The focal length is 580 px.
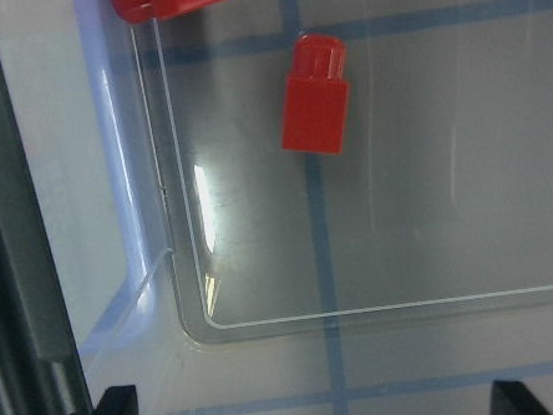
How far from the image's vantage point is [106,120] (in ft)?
0.911

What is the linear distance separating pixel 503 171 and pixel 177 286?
210 mm

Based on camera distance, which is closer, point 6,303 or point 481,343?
point 6,303

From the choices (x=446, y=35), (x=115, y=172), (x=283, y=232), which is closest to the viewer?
(x=115, y=172)

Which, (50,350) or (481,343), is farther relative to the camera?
(481,343)

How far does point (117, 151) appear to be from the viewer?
28.8 cm

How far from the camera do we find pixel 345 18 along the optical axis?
1.022 ft

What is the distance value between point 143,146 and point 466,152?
187 millimetres

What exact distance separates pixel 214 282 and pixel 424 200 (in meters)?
0.138

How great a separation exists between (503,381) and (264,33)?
0.227 m

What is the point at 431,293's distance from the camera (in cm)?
37.0

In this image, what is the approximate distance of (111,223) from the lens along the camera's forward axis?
10.81 inches

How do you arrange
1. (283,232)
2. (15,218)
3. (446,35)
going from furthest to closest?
(283,232) → (446,35) → (15,218)

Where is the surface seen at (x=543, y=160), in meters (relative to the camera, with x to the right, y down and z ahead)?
(0.157, -0.028, 0.342)

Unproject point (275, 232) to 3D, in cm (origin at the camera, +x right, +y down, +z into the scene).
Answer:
(0.0, 1.5, 35.3)

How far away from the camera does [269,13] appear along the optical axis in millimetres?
309

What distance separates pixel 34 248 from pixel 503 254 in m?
0.287

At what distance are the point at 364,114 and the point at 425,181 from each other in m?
0.056

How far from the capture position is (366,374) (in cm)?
38.9

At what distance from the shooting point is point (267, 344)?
37.9 cm

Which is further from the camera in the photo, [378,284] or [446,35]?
[378,284]

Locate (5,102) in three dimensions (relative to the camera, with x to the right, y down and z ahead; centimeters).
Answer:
(-7.4, -2.9, 15.7)

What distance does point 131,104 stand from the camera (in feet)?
1.017
